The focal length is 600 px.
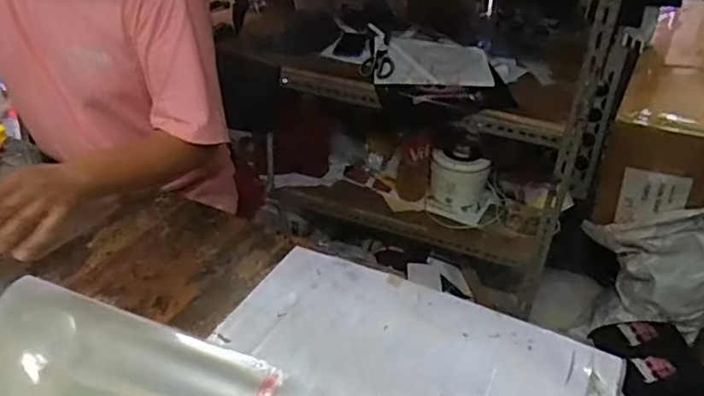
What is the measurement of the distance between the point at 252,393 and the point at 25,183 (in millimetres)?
361

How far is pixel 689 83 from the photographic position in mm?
1576

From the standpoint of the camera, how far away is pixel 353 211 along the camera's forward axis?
1782mm

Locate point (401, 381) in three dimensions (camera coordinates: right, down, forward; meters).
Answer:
(0.056, 0.210, 0.689)

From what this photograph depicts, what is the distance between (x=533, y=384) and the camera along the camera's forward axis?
69.1cm

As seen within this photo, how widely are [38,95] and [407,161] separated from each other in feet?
3.23

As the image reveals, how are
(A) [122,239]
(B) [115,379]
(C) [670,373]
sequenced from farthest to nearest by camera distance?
(C) [670,373] > (A) [122,239] > (B) [115,379]

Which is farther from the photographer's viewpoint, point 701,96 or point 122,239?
point 701,96

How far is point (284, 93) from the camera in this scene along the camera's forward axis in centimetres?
177.0

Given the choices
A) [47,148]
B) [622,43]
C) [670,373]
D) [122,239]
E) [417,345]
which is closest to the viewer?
[417,345]

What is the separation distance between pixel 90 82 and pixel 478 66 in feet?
3.32

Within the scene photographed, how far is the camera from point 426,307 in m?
0.79

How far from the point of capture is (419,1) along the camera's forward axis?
77.99 inches

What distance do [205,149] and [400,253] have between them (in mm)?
1044

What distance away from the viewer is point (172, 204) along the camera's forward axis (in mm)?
1017

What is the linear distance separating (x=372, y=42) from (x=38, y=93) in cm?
92.8

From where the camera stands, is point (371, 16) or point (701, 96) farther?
point (371, 16)

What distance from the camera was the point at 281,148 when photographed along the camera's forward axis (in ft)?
5.96

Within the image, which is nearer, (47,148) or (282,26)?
(47,148)

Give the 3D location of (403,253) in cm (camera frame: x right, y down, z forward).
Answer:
(16.2, 17.5, 188.0)

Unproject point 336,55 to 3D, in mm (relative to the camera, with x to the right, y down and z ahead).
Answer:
(-45, -410, 1719)

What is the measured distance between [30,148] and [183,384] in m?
0.76

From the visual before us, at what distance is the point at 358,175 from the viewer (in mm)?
1951
